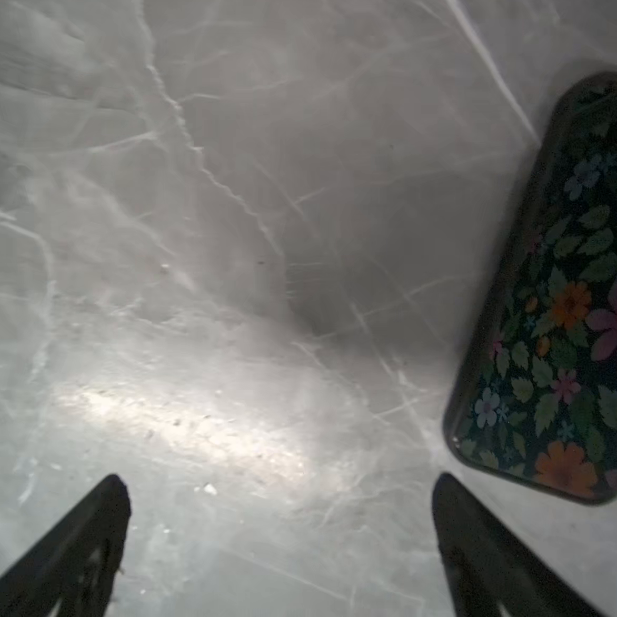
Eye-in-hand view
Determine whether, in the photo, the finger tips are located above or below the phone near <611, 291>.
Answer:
below
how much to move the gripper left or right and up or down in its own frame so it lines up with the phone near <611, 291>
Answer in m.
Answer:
right: 0.132 and up: 0.026
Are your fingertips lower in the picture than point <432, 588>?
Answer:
no
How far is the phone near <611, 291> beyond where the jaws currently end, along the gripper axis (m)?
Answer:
0.059
